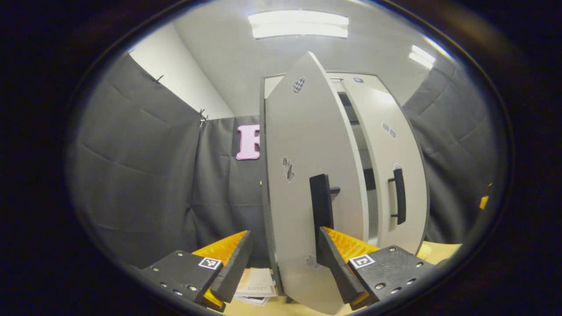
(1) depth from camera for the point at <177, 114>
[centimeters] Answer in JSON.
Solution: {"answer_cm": 85.4}
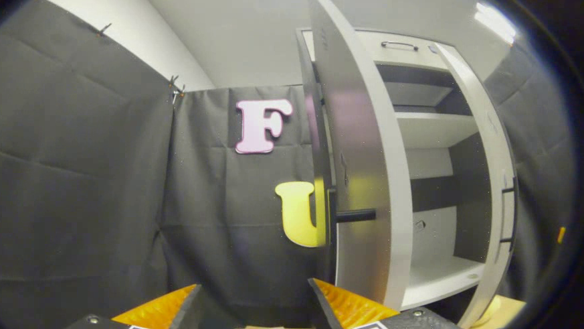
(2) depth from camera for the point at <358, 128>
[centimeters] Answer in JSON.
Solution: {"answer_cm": 21.8}
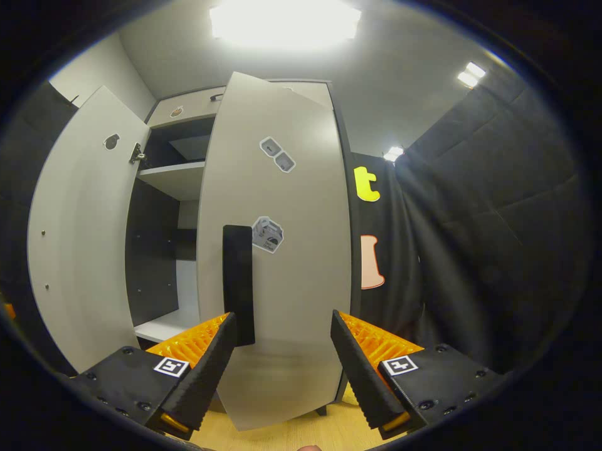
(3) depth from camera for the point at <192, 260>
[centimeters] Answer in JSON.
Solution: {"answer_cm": 56.1}
